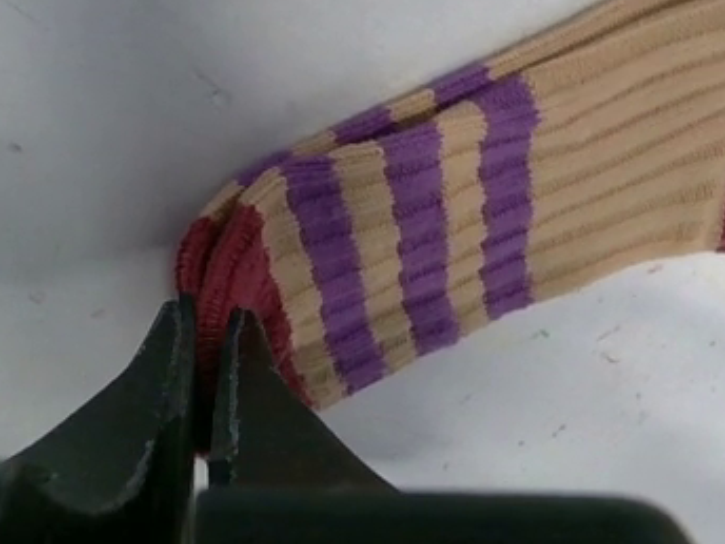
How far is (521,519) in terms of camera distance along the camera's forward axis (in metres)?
0.034

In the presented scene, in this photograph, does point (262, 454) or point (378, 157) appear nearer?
point (262, 454)

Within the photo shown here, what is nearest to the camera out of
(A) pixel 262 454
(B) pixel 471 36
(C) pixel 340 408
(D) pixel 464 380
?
(A) pixel 262 454

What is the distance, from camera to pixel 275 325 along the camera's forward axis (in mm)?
177

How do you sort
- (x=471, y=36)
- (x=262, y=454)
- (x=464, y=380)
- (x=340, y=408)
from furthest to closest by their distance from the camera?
(x=464, y=380) → (x=340, y=408) → (x=471, y=36) → (x=262, y=454)

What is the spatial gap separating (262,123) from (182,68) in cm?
2.1

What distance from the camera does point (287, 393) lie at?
0.101 meters

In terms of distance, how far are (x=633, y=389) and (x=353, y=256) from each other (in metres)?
0.172

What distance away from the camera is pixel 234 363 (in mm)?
110

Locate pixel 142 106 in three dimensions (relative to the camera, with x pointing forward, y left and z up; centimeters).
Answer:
(13.8, 3.8, 2.9)

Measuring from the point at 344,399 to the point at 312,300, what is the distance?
0.059m

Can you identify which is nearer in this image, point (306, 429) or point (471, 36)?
point (306, 429)

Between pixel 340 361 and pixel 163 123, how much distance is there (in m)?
0.080

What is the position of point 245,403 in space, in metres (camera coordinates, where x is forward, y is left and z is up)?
(0.095, 0.014, -0.015)

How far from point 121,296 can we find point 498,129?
8.5cm

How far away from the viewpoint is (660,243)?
22.7 centimetres

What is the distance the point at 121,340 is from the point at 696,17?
5.39 inches

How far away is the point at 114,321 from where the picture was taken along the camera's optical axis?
17.2cm

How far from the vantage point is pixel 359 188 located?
165 millimetres

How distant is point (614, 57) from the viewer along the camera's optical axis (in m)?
0.175

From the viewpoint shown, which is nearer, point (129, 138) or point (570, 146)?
point (129, 138)

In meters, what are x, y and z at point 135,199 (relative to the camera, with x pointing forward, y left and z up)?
(0.152, 0.043, 0.014)

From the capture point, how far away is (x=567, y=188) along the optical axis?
0.648ft
